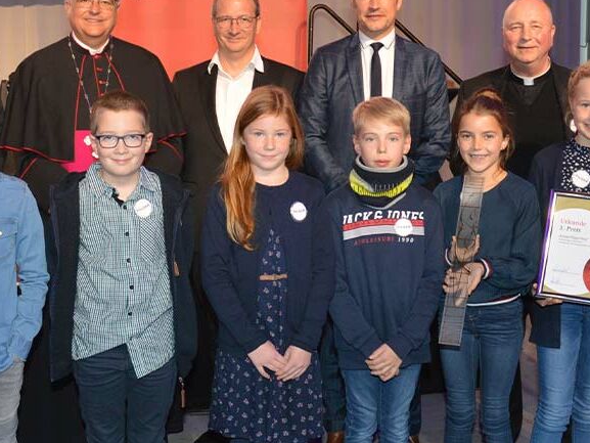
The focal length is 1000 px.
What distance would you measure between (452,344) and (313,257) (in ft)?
1.68

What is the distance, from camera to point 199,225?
12.6 ft

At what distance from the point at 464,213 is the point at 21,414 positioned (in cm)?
174

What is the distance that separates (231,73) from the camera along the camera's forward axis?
3.83 metres

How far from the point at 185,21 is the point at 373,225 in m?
3.20

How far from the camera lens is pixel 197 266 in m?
3.74

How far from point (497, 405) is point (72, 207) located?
1.42m

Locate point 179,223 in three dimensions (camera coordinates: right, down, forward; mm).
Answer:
(-341, 6, 2944)

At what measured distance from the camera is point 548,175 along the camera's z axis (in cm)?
328

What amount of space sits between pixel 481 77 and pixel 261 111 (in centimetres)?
122

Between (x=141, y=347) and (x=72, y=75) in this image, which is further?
(x=72, y=75)

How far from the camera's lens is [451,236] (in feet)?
10.4

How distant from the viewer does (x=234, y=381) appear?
9.72 feet

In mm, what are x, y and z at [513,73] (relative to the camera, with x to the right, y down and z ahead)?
(794, -544, 3787)

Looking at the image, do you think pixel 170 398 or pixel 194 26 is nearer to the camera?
pixel 170 398

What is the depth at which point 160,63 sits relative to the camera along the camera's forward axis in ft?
12.1

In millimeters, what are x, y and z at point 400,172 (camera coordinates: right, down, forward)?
(304, -144, 2985)

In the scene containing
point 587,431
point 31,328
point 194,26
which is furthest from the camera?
point 194,26

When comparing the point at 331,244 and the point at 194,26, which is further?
the point at 194,26

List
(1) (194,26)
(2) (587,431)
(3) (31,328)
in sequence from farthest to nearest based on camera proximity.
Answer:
(1) (194,26)
(2) (587,431)
(3) (31,328)

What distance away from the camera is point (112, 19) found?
349 centimetres

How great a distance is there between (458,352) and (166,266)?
94 cm

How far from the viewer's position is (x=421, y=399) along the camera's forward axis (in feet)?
15.0
